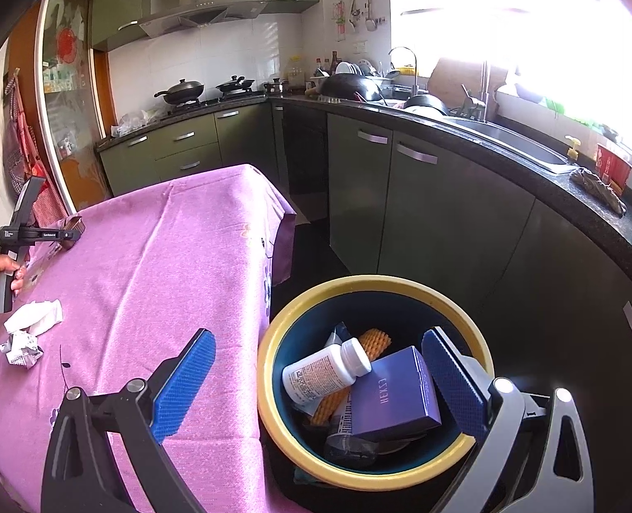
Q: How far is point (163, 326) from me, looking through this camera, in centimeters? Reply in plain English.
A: Along the camera's viewing axis, point (163, 326) is 19.3 centimeters out.
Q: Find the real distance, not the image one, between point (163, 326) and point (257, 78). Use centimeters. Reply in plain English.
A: The estimated distance from point (257, 78) to point (163, 326) is 225.5 centimeters.
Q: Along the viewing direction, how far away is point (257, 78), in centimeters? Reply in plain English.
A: The depth of point (257, 78) is 176.1 centimeters.
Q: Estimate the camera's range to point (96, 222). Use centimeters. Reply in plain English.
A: Relative to the camera, point (96, 222) sits at a depth of 36.3 centimeters.
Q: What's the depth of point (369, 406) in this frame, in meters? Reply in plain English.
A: From the viewpoint of this photo, point (369, 406) is 0.211 meters away.
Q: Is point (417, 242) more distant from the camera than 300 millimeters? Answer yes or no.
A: yes
